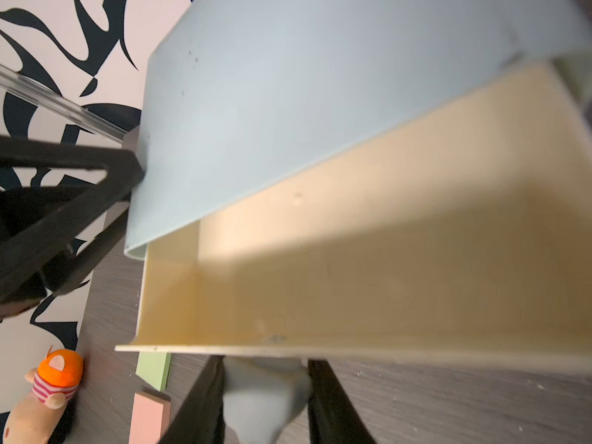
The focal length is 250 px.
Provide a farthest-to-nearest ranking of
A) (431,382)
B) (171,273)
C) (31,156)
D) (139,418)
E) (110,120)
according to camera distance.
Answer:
(110,120)
(139,418)
(431,382)
(171,273)
(31,156)

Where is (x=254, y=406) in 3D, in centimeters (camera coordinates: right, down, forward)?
(-1.4, 5.6, 8.0)

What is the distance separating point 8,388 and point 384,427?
2.464 feet

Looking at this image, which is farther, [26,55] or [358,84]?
[26,55]

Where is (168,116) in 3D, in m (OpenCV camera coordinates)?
(-0.068, -0.052, 0.125)

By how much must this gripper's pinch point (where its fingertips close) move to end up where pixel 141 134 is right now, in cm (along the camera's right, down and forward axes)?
(-8.4, -10.0, 4.6)

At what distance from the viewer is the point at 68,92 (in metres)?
0.539

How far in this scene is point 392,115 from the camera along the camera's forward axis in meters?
0.057

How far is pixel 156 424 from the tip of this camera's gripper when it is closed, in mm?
336

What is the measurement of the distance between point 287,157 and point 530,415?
197 millimetres

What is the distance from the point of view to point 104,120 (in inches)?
24.75

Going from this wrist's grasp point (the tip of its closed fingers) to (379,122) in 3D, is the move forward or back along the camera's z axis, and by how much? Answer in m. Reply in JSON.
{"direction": "back", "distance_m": 0.036}

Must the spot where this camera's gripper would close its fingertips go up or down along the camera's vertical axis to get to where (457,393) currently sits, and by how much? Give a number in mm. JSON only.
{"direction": "down", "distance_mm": 52}

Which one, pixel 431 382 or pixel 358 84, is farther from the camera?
pixel 431 382

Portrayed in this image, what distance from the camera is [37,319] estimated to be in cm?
50.7

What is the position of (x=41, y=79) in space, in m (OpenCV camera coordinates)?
(-0.570, -0.299, 0.503)

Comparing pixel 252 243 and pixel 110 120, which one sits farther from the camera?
pixel 110 120

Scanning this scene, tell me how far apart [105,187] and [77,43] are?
0.534 meters

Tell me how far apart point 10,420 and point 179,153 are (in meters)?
0.654

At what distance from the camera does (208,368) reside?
81 millimetres

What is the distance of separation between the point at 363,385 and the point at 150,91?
24.9 cm

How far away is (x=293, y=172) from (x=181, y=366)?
0.351m

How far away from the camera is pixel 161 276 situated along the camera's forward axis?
0.439 ft

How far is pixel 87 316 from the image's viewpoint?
531 millimetres

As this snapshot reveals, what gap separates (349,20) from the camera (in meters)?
0.071

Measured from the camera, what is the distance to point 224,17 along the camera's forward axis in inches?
4.55

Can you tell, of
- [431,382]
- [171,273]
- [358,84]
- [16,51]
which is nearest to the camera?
[358,84]
